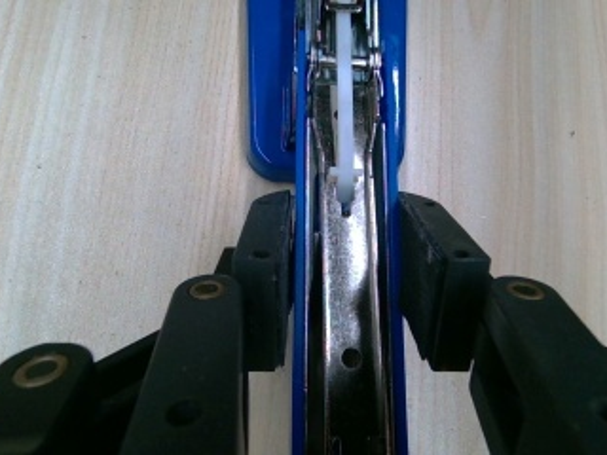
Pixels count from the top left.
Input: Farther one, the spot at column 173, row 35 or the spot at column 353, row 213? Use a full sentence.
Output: Given the spot at column 173, row 35 and the spot at column 353, row 213, the farther one from the lens is the spot at column 173, row 35.
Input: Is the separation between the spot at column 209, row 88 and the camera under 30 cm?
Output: yes
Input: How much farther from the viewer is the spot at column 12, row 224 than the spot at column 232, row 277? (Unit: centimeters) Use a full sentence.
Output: From the camera, the spot at column 12, row 224 is more distant than the spot at column 232, row 277 by 4.8 cm.
